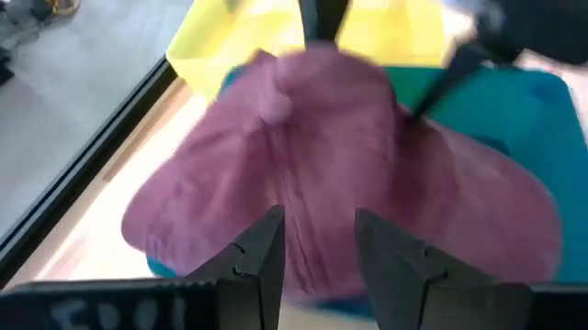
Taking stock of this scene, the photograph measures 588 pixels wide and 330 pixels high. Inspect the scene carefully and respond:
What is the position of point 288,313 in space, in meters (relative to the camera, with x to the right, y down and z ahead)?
(-0.006, 0.102, 0.207)

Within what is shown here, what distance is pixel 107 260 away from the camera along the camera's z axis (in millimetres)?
254

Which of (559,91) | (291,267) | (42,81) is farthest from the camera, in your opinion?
(42,81)

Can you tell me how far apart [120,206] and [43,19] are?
3012 mm

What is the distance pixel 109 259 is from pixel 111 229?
0.094 ft

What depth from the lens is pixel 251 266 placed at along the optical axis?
6.4 centimetres

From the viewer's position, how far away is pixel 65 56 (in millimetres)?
2028

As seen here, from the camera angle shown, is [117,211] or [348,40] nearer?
[117,211]

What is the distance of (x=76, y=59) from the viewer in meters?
1.992

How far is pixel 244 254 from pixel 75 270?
267 mm

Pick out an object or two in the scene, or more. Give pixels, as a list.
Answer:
- hat (340, 174)

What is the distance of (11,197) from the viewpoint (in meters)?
1.437

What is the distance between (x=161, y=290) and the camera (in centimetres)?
3.5

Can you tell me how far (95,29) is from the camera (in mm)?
2155

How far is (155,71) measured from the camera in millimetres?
362

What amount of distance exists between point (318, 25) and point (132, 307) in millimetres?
189

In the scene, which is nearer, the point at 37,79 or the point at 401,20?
the point at 401,20

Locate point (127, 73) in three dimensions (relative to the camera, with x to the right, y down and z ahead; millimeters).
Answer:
(-1052, -587, 1834)
